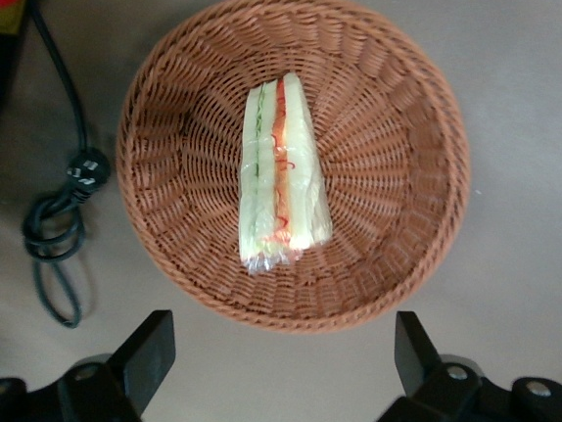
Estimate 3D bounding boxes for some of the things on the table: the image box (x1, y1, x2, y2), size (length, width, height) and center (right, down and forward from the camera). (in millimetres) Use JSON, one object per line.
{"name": "black power cable", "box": [22, 2, 111, 328], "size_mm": [307, 94, 29], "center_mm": [-214, -34, 394]}

